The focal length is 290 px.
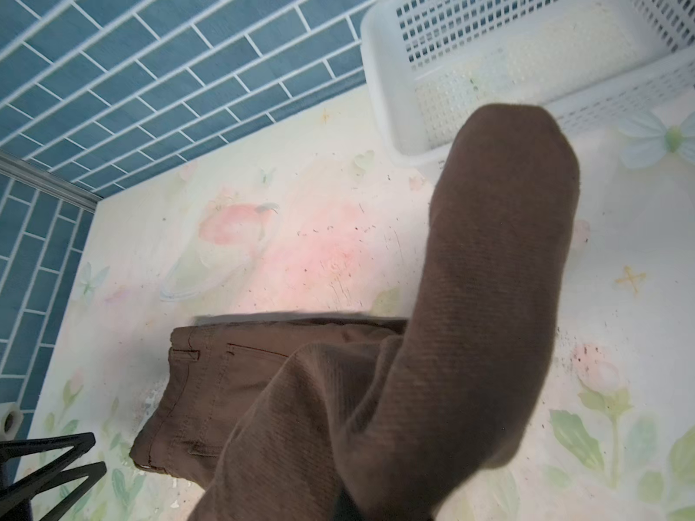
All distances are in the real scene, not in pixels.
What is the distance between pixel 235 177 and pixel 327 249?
0.905ft

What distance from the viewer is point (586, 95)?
0.24 meters

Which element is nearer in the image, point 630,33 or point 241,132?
point 630,33

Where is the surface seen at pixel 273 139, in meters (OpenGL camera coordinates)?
(-0.136, 0.214, -0.580)

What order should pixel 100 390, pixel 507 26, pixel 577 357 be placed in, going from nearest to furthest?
1. pixel 577 357
2. pixel 507 26
3. pixel 100 390

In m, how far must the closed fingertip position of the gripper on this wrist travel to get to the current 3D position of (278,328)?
0.33

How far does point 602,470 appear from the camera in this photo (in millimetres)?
229

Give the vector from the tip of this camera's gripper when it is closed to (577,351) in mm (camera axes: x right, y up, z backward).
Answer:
(217, -29, -171)

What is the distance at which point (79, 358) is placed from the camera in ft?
2.04

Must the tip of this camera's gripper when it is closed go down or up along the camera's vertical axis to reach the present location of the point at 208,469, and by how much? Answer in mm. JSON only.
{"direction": "down", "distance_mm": 194}

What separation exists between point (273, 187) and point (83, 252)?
0.55 m

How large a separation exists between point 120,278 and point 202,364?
0.34m

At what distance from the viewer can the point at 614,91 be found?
0.770ft

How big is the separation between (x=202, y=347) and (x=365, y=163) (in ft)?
1.19

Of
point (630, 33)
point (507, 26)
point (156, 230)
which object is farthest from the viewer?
point (156, 230)

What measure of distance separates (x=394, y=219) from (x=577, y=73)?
287 millimetres

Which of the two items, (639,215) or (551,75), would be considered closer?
(639,215)

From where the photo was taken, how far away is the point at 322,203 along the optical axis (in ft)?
1.54

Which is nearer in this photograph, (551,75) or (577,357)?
(577,357)

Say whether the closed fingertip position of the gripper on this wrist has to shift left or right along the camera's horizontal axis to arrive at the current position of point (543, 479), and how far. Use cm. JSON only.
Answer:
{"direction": "right", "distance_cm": 17.0}

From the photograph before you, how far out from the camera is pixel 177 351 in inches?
19.05

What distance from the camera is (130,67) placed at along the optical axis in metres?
0.53

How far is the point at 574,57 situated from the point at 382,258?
0.35 m

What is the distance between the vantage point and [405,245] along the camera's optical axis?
1.256ft

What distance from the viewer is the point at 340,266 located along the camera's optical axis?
0.42m

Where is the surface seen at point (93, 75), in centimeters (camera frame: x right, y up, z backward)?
(-42.5, 29.2, -54.7)

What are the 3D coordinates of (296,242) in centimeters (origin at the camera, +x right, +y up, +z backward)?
(-7.6, 2.6, -46.9)
